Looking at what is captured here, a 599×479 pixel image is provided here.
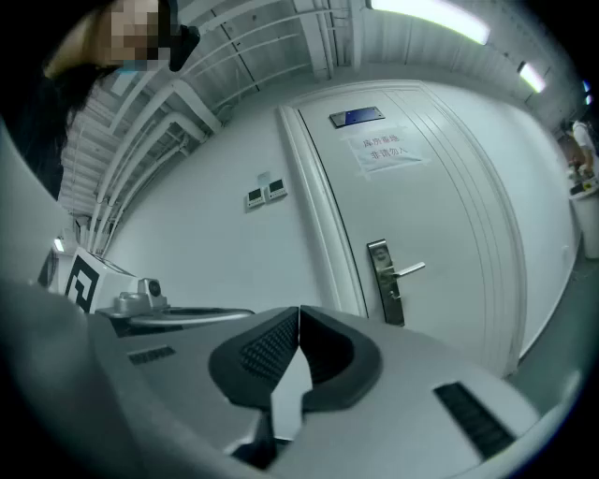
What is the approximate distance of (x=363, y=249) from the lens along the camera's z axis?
0.48 metres

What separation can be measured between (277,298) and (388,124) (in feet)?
3.14

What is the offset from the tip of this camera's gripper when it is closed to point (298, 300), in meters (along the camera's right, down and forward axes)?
(-0.002, 0.190, 0.405)

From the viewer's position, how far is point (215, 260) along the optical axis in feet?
2.10

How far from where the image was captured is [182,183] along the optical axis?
0.84 m

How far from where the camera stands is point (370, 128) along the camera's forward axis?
53.8cm

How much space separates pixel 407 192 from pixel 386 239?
0.719 feet

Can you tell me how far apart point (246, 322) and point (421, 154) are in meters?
0.81

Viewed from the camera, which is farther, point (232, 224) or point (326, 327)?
point (232, 224)

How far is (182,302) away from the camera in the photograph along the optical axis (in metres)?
0.67

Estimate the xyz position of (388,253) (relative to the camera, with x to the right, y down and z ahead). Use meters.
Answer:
(0.310, 0.056, 0.446)

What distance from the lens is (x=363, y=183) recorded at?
1.688 ft

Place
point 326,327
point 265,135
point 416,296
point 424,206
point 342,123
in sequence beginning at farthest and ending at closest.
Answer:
point 265,135 > point 342,123 > point 424,206 > point 416,296 > point 326,327

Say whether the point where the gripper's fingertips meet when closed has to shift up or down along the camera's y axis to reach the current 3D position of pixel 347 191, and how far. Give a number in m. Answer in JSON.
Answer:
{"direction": "up", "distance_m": 0.234}

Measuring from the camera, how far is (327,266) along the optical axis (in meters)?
0.48

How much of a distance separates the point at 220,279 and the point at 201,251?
0.675ft

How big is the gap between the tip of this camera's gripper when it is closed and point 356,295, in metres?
0.44

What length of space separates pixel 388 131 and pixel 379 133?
5.3 cm

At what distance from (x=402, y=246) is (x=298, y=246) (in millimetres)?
392

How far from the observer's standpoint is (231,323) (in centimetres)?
7.4

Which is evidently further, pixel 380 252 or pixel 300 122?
pixel 300 122

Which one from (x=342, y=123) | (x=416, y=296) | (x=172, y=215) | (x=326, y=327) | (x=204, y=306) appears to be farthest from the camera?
(x=172, y=215)

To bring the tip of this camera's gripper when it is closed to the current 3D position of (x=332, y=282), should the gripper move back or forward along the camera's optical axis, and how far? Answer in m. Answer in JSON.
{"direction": "forward", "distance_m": 0.360}

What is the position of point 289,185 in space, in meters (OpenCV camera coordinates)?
(-0.047, -0.225, 0.595)

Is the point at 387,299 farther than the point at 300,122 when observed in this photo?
No

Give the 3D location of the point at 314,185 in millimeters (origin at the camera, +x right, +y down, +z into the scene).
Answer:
(55, -208, 549)

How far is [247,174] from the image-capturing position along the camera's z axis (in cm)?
66.9
